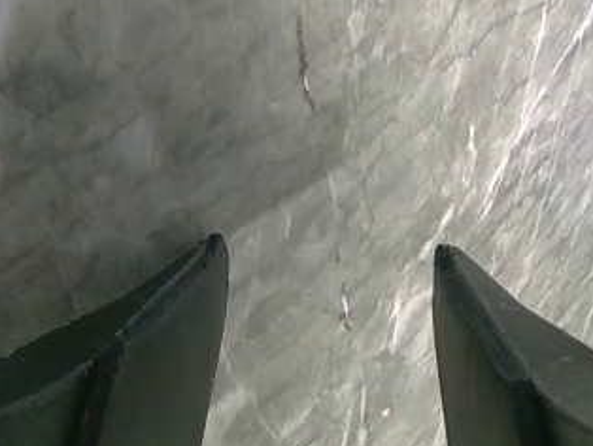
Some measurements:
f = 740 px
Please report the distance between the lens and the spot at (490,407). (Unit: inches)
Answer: 3.3in
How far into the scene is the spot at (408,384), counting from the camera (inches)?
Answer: 9.3in
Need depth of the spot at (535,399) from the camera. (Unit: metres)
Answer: 0.073m
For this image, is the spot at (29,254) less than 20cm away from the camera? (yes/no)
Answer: Yes
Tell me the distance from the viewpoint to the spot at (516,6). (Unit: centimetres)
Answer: 19.1cm
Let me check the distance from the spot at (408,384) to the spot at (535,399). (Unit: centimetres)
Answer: 16.6cm
